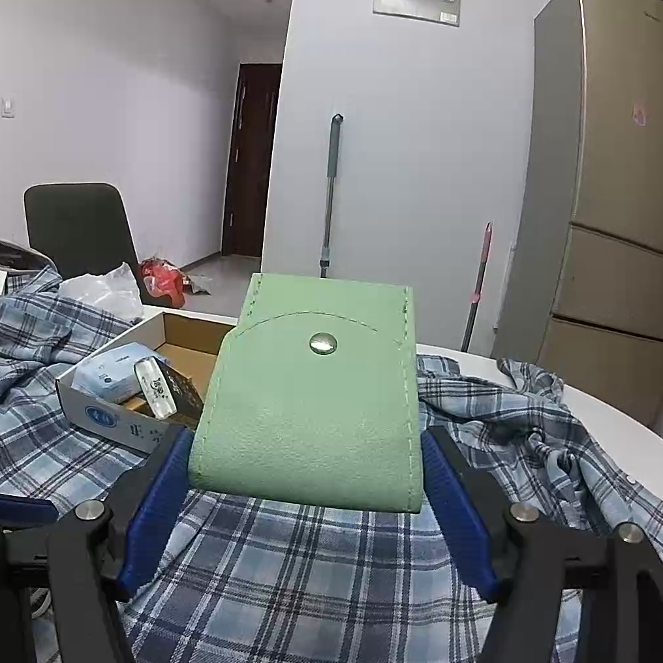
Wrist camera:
gripper aperture needed for the green pouch?
Options: 10.9 centimeters | 6.9 centimeters
=> 6.9 centimeters
Length of the straight line joining the box @ 190,342 and the green pouch @ 298,425?
Options: 7.6 centimeters | 16.4 centimeters | 75.6 centimeters | 35.2 centimeters
=> 35.2 centimeters
Camera-to-box @ 190,342 range?
Options: 45.0 centimeters | 84.3 centimeters
=> 45.0 centimeters
